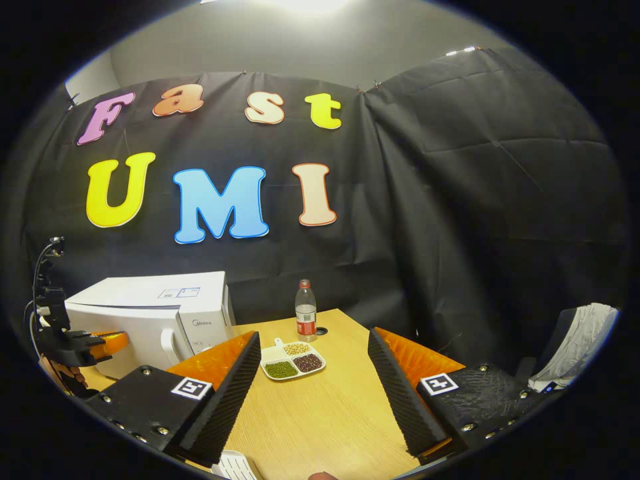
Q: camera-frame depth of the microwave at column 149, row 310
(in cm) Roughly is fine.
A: 27
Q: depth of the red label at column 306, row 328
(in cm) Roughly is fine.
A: 57
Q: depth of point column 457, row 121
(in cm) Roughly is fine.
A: 57
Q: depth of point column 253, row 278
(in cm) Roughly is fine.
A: 73
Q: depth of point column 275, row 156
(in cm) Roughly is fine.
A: 78
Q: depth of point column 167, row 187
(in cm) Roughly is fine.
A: 59
